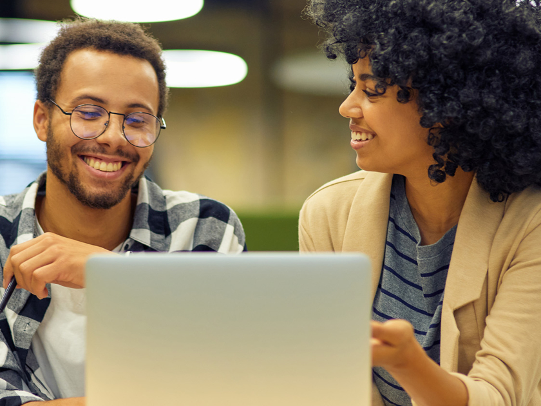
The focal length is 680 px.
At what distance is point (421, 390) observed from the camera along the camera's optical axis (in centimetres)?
89

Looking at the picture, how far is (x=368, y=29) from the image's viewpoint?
1173mm

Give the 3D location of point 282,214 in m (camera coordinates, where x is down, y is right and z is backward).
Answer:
(0.04, 0.04, -2.19)

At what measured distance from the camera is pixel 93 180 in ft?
4.66

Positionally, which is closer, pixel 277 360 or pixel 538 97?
pixel 277 360

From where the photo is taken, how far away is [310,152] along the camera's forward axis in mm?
6031

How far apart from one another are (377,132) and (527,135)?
24 cm

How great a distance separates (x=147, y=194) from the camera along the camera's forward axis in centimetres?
154

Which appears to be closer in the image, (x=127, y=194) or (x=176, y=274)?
(x=176, y=274)

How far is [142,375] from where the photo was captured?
63cm

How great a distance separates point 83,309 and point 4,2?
15.9 ft

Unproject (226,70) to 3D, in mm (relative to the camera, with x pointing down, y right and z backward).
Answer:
(-904, -303, -4641)

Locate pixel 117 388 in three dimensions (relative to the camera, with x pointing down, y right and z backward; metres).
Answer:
(0.18, -0.14, -0.63)

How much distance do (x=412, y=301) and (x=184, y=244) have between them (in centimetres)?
50

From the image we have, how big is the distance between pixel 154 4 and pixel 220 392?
2724 millimetres

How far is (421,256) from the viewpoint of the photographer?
1.26 m

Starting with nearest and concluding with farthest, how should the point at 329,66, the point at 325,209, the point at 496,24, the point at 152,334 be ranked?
1. the point at 152,334
2. the point at 496,24
3. the point at 325,209
4. the point at 329,66

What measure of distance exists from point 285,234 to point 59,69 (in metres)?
0.93

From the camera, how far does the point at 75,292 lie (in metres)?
1.34

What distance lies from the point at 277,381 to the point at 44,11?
568 centimetres

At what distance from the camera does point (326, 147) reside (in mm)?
6037

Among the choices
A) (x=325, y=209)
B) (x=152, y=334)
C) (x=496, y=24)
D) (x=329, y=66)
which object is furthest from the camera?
(x=329, y=66)
